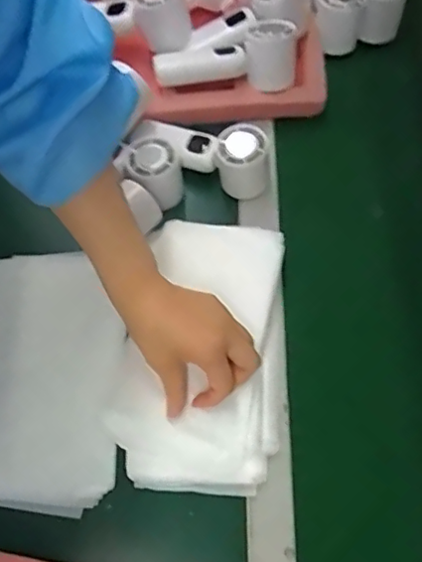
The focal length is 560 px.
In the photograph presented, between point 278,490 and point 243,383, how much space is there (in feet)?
0.336

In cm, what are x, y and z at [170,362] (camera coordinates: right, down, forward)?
(-3.5, 7.3, 48.1)

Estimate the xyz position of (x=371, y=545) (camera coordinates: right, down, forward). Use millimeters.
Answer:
(150, 248, 498)

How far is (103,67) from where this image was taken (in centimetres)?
40.6

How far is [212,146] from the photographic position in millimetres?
627

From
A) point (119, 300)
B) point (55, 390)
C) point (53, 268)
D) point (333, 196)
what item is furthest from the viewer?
point (333, 196)

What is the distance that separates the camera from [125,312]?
474 mm

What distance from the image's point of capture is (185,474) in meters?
0.479

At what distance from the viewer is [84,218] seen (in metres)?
0.467

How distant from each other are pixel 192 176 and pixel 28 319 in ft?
0.774

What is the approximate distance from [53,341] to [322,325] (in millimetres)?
286

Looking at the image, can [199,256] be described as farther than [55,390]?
Yes

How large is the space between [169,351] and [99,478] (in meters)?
0.137

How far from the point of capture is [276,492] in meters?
0.493

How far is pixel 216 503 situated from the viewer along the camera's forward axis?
0.490m

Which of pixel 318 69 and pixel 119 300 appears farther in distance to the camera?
pixel 318 69

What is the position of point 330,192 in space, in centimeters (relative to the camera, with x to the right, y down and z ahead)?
(13.5, -9.6, 66.2)

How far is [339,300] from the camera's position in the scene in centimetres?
62.2

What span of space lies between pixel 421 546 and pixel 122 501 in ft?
0.903

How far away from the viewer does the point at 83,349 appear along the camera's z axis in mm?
555

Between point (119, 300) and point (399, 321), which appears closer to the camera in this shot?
point (119, 300)

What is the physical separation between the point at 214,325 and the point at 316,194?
0.798 ft

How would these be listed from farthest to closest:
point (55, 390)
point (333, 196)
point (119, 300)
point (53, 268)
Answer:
point (333, 196) > point (53, 268) > point (55, 390) > point (119, 300)
